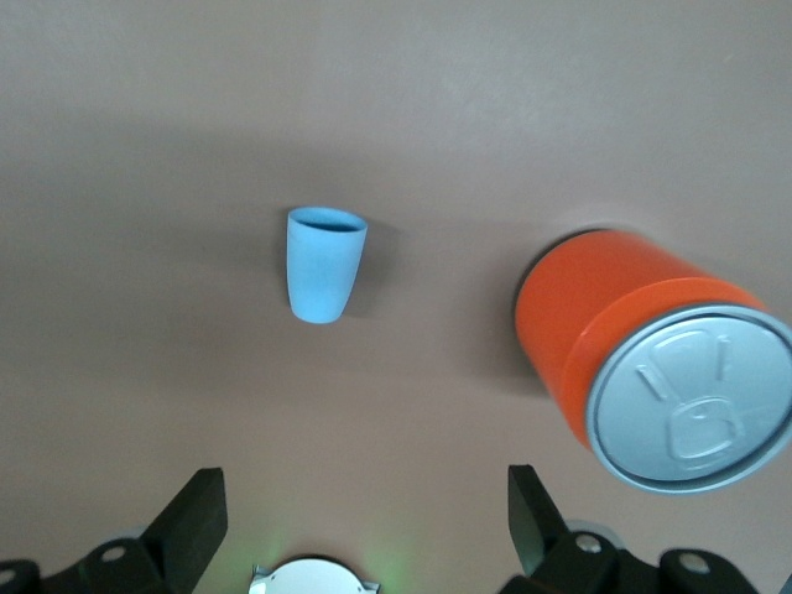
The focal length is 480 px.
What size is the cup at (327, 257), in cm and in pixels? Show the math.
Actual size ≈ 12.1 cm
Opposite edges: (327, 208), (327, 322)
Apparent size = 322 - 208 = 114 px
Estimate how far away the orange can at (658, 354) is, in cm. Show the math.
Actual size ≈ 16.6 cm
Opposite edges: (576, 437), (730, 284)
Apparent size = √((730 - 576)² + (437 - 284)²) = 217 px
Depth = focal length × actual size / apparent size = 480 × 16.6 / 217 = 36.7 cm
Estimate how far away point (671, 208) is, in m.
0.51
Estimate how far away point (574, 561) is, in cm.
9.8
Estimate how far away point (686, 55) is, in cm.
45.3
